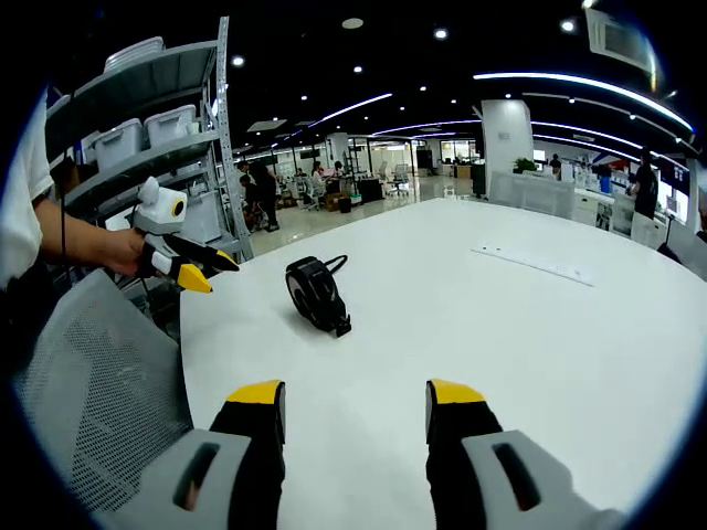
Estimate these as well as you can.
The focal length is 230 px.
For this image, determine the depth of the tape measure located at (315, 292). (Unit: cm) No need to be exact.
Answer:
About 28 cm.
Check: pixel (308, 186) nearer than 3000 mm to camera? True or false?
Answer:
False.
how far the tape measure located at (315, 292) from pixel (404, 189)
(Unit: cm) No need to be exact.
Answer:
Approximately 505 cm.
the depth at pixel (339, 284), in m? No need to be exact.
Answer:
About 0.42 m.
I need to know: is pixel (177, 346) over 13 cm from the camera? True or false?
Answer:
True.
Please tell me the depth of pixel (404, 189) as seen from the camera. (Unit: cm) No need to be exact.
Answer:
It's about 485 cm away.
